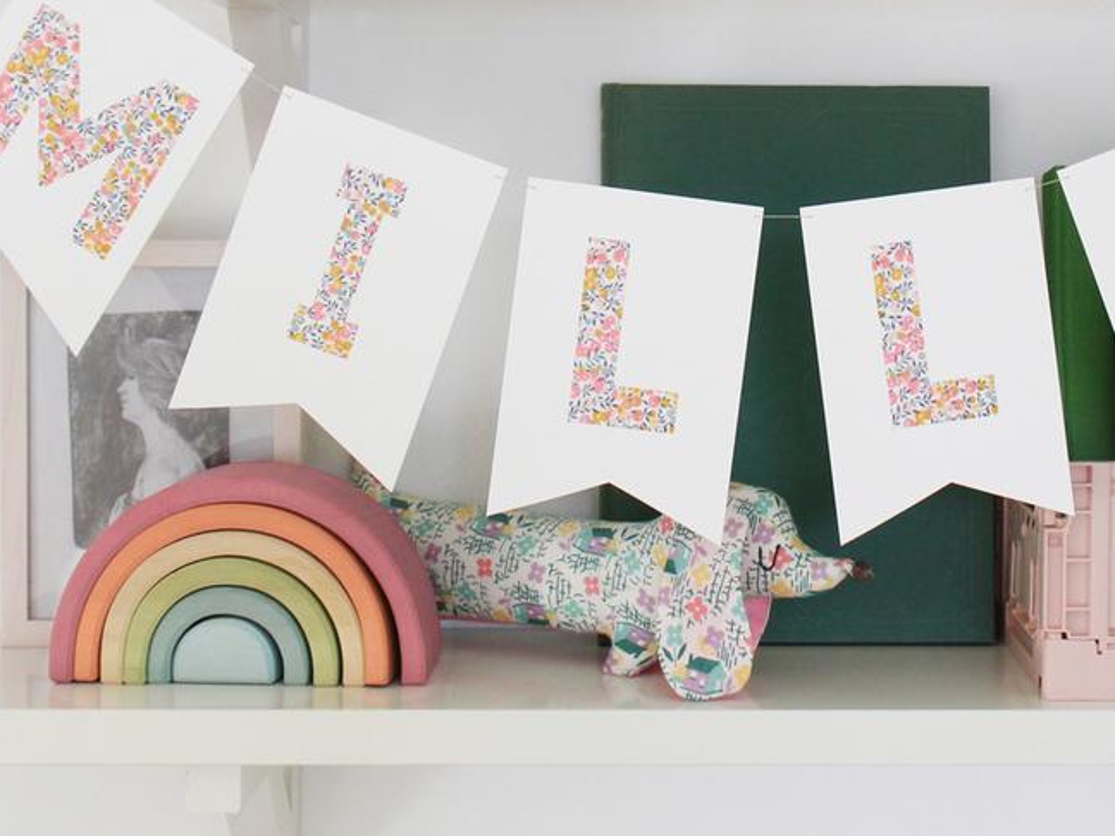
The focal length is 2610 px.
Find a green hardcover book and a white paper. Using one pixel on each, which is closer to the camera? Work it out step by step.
Green hardcover book: pixel (783, 353), depth ≈ 147.1 cm
White paper: pixel (73, 190), depth ≈ 132.2 cm
Comparison: 132.2 < 147.1
Answer: white paper
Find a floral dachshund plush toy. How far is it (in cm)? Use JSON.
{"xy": [623, 580], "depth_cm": 137.2}
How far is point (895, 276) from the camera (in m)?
1.328
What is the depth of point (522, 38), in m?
1.512
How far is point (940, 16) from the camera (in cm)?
150.5
